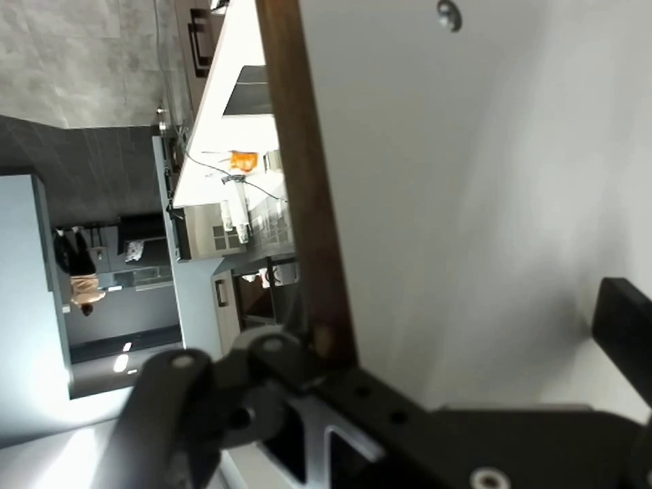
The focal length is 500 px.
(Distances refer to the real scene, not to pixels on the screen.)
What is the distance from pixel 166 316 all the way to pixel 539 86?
7.098 metres

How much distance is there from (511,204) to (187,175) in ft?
10.550

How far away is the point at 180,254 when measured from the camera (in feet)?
14.580

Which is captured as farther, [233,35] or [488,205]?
[233,35]

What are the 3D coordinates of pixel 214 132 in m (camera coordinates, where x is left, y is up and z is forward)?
(0.537, 0.542, 2.462)

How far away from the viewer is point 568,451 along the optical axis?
83mm

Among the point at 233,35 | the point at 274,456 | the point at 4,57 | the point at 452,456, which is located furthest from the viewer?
the point at 4,57

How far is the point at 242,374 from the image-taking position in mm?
114

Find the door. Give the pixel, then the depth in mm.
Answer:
[468, 170], 141 mm

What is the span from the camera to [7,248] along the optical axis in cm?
490.9

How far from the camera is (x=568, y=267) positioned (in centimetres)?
15.6

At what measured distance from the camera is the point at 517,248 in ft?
0.486

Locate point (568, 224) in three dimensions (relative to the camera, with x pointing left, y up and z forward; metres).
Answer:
(-0.078, 0.007, 0.156)

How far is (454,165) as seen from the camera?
0.139 meters

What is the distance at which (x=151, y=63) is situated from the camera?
346.6cm

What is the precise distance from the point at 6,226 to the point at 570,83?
570.2 centimetres

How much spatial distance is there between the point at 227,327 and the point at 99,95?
2.003 m

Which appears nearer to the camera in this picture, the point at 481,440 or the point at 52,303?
the point at 481,440
